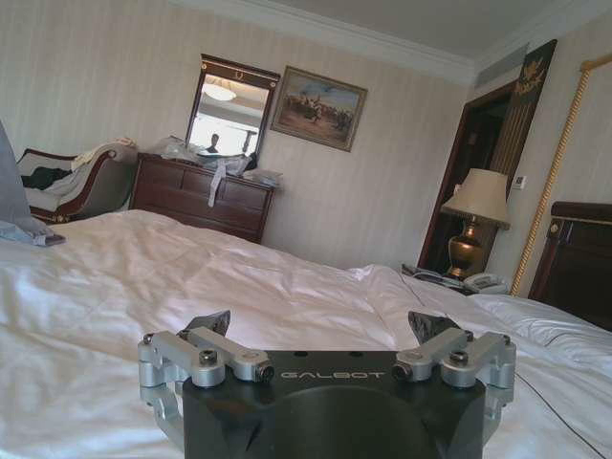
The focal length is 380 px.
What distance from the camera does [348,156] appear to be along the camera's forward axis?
369.5 centimetres

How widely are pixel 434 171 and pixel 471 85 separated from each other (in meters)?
0.886

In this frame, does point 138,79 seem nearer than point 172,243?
No

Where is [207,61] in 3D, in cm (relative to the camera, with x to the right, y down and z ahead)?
(-87.8, -158.8, 345.9)

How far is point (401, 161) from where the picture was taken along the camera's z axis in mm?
3717

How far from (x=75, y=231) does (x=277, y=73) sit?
2889mm

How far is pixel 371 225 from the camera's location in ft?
12.415

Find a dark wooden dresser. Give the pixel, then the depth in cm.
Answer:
(202, 196), 319.7 cm

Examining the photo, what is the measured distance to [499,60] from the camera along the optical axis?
10.370 ft

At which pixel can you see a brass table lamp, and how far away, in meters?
(475, 218), 2.361 meters

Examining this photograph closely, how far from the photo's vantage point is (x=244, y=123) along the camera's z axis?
3.570 metres

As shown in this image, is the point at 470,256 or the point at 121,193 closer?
the point at 470,256

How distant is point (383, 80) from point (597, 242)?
252.0 centimetres

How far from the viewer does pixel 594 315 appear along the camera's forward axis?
1.616 metres

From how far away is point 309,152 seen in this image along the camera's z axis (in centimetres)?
367.5

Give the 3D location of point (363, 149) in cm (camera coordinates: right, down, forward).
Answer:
(61.5, -81.5, 369.1)

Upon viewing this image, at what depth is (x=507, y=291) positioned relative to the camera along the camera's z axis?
2158mm

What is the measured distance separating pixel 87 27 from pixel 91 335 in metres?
3.908
